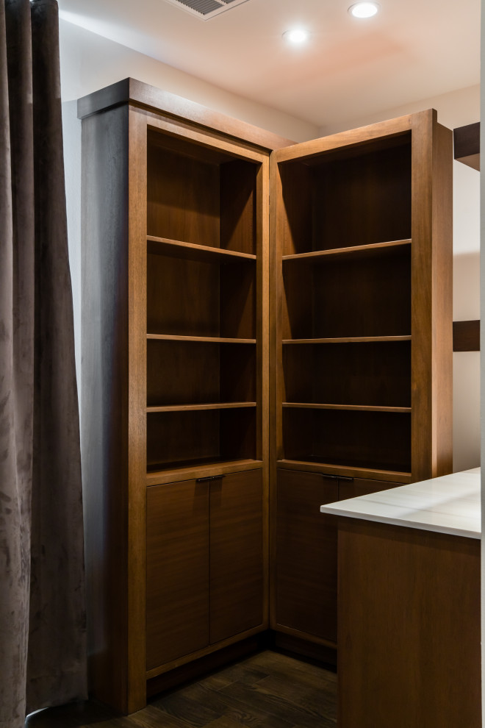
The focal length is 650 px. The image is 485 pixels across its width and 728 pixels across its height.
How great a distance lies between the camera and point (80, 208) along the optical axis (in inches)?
107

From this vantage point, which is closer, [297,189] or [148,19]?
[148,19]

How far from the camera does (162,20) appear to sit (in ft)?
8.51

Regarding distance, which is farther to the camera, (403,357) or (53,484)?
(403,357)

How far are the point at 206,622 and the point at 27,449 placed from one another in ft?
3.60

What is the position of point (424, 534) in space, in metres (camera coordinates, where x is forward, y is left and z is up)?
(1.80, -0.51, -0.47)

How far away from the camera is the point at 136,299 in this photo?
2.54 meters

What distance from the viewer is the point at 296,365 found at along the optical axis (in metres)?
3.24

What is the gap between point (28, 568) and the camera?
2338 millimetres

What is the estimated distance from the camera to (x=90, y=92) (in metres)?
2.75

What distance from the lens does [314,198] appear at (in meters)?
3.41

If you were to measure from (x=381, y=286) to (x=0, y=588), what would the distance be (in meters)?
2.12

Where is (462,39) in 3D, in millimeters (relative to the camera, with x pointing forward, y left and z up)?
(2740, -933, 1376)

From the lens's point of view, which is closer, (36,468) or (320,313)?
(36,468)

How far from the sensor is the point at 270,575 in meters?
3.09

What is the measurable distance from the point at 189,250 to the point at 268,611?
1736 mm

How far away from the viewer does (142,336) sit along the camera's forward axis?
256cm

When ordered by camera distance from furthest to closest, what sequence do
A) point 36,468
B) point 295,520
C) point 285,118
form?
1. point 285,118
2. point 295,520
3. point 36,468

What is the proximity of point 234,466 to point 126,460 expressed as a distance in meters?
0.62

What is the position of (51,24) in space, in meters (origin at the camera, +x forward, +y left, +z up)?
(2.42, 0.71, 1.27)

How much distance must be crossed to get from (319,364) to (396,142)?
114 centimetres

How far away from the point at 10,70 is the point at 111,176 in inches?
20.0

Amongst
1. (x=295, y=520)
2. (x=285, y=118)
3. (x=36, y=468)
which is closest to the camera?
(x=36, y=468)
